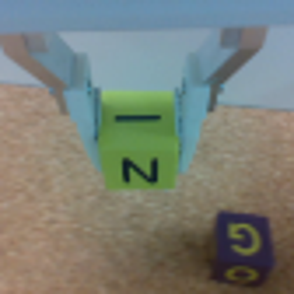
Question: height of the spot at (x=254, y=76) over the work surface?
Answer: 1.3 inches

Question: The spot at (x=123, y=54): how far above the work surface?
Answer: 1.7 inches

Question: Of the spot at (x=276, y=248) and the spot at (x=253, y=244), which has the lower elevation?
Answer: The spot at (x=276, y=248)

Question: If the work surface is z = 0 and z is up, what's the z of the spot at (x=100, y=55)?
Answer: 1.6 inches

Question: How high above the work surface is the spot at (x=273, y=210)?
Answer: 0.0 inches

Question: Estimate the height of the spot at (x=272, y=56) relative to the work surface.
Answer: 2.1 inches

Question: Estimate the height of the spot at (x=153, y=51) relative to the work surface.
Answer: 1.9 inches

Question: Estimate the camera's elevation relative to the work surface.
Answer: 10.1 inches

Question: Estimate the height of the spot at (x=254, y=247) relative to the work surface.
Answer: 1.4 inches

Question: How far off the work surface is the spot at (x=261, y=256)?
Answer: 1.4 inches

